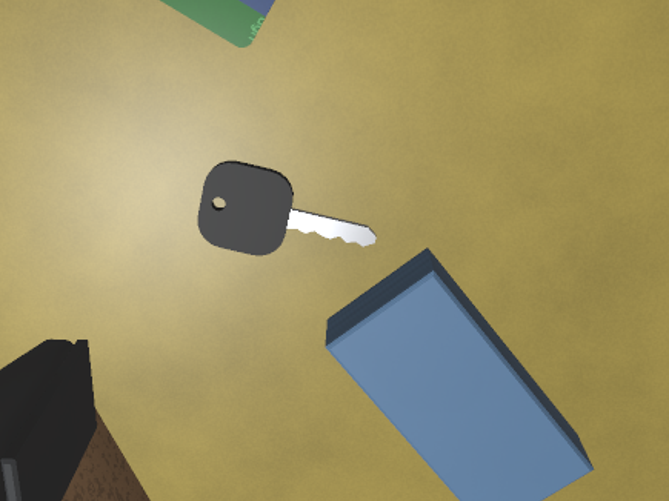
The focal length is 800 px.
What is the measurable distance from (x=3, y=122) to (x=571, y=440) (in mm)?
186

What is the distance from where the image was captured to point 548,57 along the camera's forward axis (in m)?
0.216

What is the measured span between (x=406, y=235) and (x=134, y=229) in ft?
0.263

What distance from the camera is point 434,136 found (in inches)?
8.80

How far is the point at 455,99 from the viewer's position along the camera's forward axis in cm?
22.0

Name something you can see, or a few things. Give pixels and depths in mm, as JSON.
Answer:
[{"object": "key", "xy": [262, 211], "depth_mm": 229}, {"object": "block", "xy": [455, 391], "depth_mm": 227}]

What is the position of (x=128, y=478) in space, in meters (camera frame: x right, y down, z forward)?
(-0.067, 0.074, 0.257)

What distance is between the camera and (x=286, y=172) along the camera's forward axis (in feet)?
0.748

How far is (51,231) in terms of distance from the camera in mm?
236

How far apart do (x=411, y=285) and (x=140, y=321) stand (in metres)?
0.086

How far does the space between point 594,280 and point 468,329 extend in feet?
0.147

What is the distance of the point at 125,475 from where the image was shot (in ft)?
0.841

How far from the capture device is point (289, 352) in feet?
0.811

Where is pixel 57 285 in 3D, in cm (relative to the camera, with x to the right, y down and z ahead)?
(-8.4, 1.1, 24.1)

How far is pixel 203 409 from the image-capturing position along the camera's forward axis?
25.5 cm
